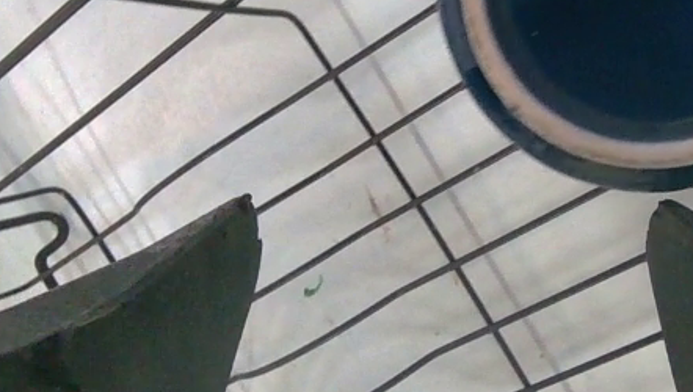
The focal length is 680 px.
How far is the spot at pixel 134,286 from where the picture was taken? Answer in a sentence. The spot at pixel 134,286 lies at roughly 10.2 centimeters from the camera.
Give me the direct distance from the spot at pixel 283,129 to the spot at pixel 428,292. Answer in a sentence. A straight line from the spot at pixel 283,129 to the spot at pixel 428,292 would be 8.7 centimeters long.
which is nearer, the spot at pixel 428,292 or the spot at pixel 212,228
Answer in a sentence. Measured from the camera, the closer of the spot at pixel 428,292 and the spot at pixel 212,228 is the spot at pixel 212,228.
